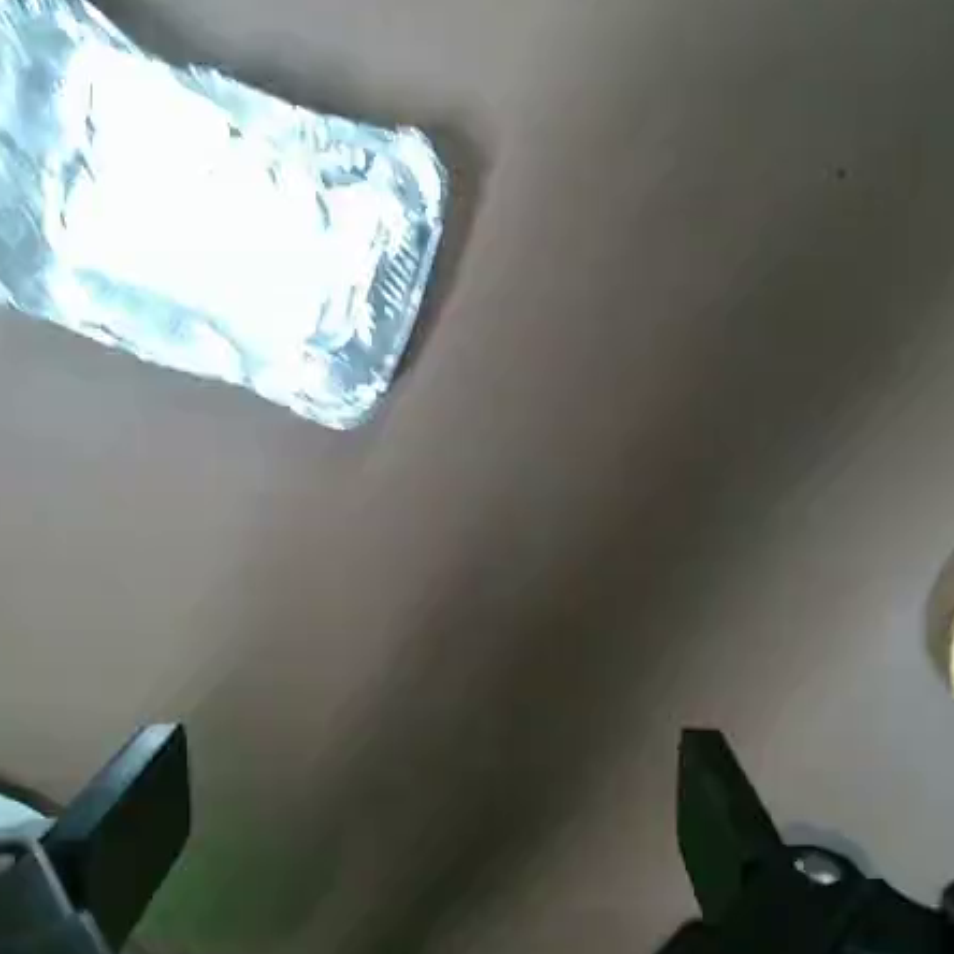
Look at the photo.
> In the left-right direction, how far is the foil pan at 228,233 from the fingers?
Relative to the jaws, the side-to-side position of the foil pan at 228,233 is 5in to the left.
